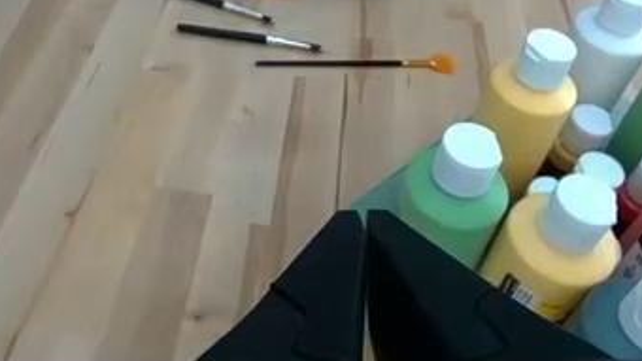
Looking at the spot at (321, 114) and the spot at (148, 203), the camera sits closer to the spot at (148, 203).
Between the spot at (567, 337) and the spot at (65, 84), the one that lies farther from the camera is the spot at (65, 84).
The camera is separated from the spot at (6, 55) by 20.0 inches.
Between the spot at (574, 112) and the spot at (588, 307), the lens is nearest to the spot at (588, 307).
Between the spot at (574, 112) and the spot at (321, 114), the distance is 7.8 inches.
The segment joining the spot at (567, 337) and the spot at (148, 203) has a length of 15.5 inches.
